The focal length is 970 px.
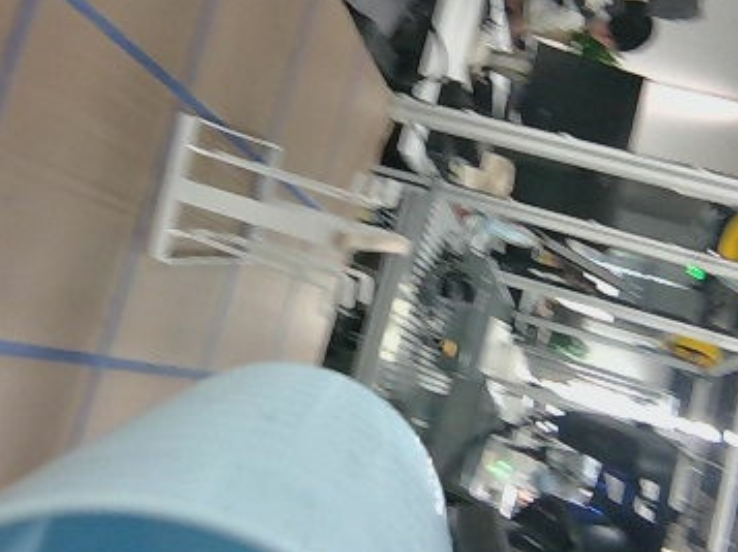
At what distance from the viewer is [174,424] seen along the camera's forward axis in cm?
15.4

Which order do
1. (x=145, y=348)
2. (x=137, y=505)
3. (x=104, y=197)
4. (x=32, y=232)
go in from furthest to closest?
(x=145, y=348), (x=104, y=197), (x=32, y=232), (x=137, y=505)

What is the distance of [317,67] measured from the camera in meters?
1.160

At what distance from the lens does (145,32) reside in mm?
754

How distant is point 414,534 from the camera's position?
144 millimetres

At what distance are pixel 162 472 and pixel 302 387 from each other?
48 millimetres

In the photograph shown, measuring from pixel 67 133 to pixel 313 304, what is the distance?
0.767 meters

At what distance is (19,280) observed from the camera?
688 millimetres

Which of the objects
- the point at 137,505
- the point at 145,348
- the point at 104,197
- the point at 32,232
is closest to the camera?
the point at 137,505

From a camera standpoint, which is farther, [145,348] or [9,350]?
[145,348]

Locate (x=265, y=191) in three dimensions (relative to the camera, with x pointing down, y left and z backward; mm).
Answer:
(-98, 120, -1118)

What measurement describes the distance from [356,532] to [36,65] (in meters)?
0.572

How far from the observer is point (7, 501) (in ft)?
0.438

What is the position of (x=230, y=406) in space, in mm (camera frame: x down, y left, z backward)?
(21, 23, -162)

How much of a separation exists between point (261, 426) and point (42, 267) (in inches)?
23.61

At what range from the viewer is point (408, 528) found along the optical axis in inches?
5.71

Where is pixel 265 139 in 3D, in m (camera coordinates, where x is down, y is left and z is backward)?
(-0.151, 0.114, -1.065)

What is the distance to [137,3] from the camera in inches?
28.65

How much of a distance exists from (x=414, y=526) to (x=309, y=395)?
36 millimetres

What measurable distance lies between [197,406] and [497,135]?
4.490ft

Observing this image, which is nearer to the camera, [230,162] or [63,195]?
[63,195]

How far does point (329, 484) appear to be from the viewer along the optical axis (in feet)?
0.471
